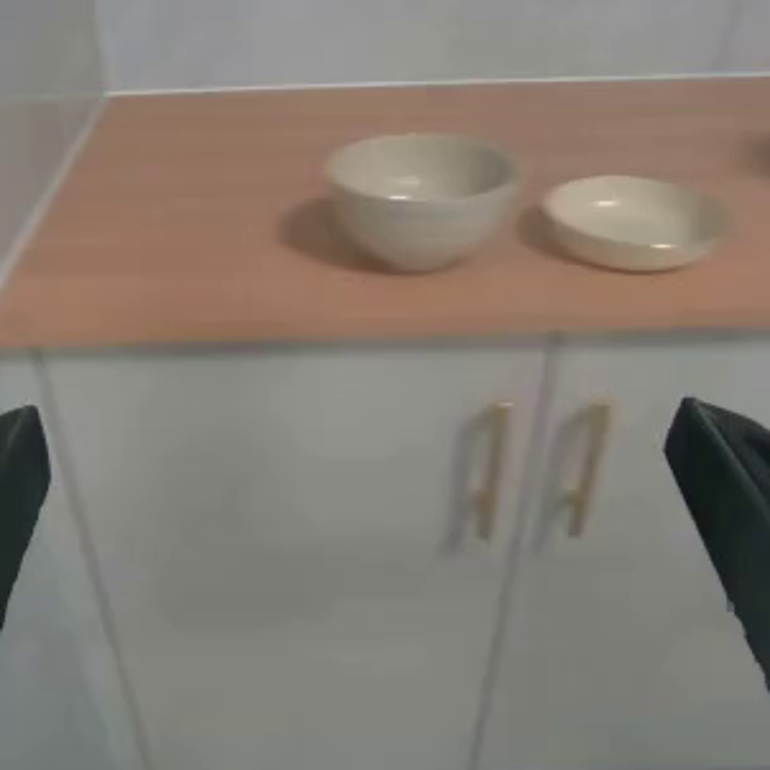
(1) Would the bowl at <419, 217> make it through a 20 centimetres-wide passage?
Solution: Yes.
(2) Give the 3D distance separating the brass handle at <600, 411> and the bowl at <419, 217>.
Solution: 21.2 centimetres.
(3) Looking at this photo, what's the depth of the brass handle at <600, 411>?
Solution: 64.5 centimetres.
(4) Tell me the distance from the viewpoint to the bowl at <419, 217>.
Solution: 56.8 centimetres.
